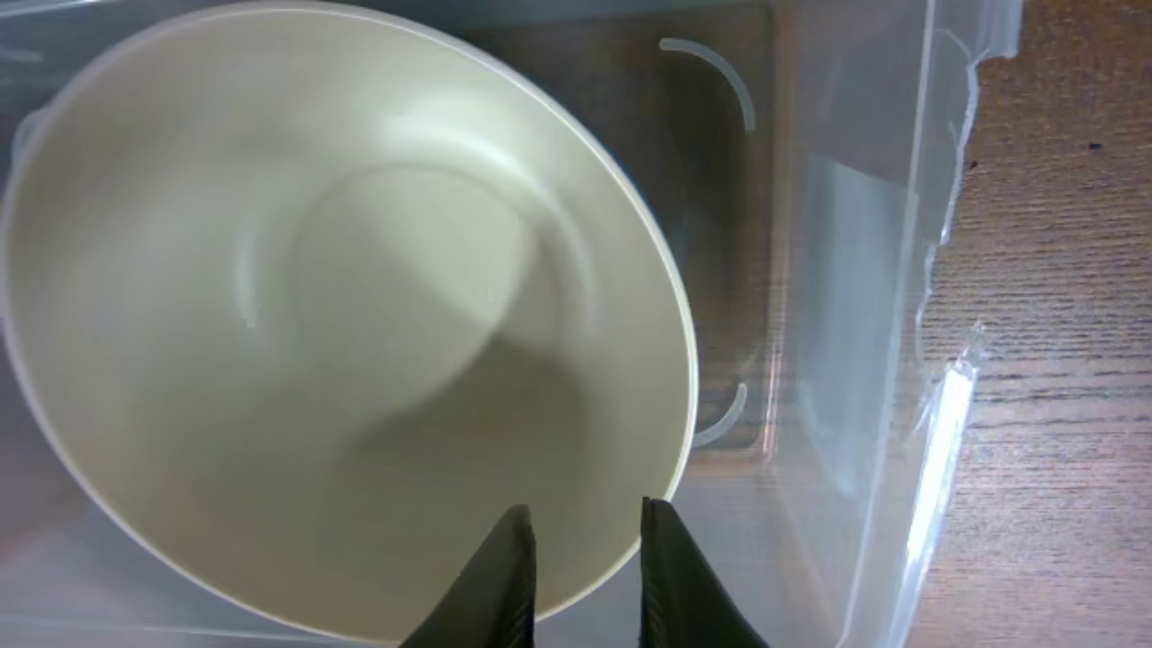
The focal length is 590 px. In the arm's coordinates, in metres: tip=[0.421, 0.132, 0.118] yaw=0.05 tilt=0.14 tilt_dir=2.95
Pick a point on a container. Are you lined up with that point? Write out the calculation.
Container: pixel (778, 114)
Where the gripper would land: (612, 323)
Error right in the image ≈ 0.047 m
Error up in the image ≈ 0.059 m
Image right, in the arm's axes = (cos(yaw), sin(yaw)) = (cos(0.05), sin(0.05)) = (0.999, 0.050)
Image up, in the arm's axes = (-sin(yaw), cos(yaw)) = (-0.050, 0.999)
Move = error right × image right + error up × image up = 0.047 × (0.999, 0.050) + 0.059 × (-0.050, 0.999) = (0.044, 0.061) m
New position = tip + move = (0.421, 0.132) + (0.044, 0.061) = (0.465, 0.193) m
Distance to move = √(0.044² + 0.061²) = 0.075 m
Lined up (within 0.02 m)? 0.075 ≥ 0.02, so no
